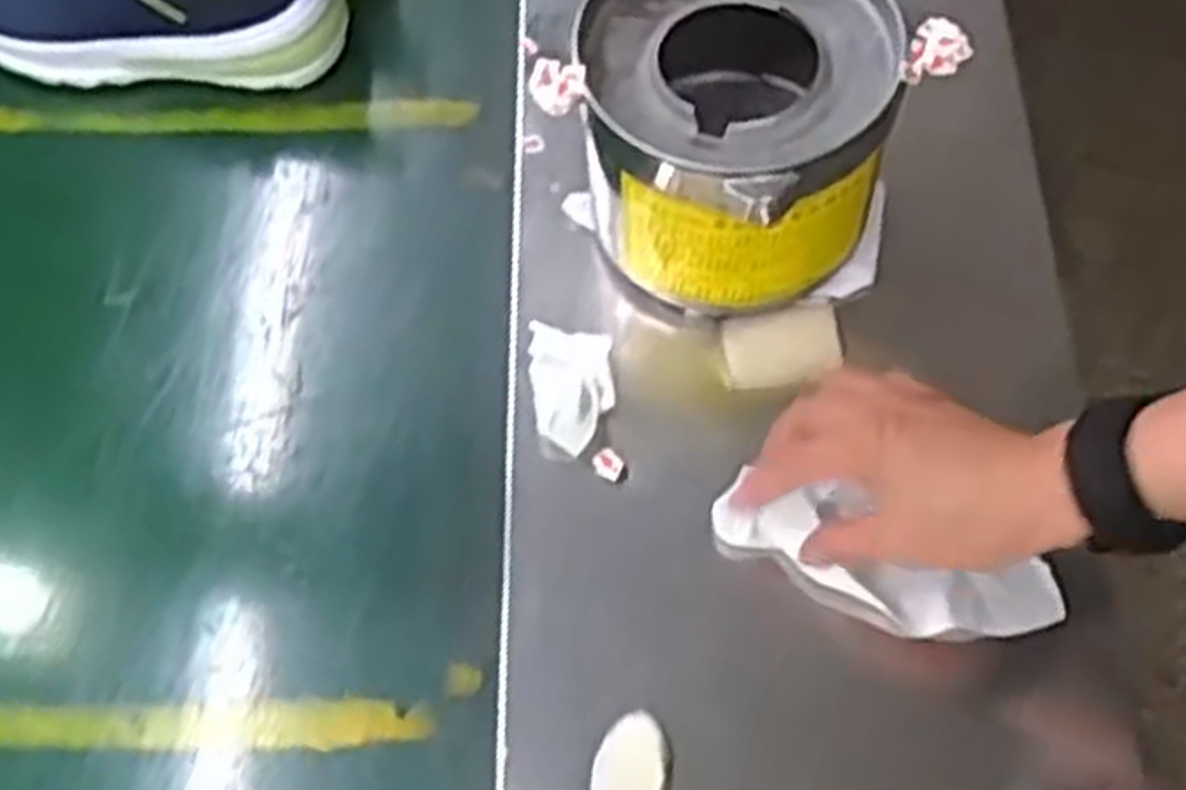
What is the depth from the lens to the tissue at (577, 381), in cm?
57.7
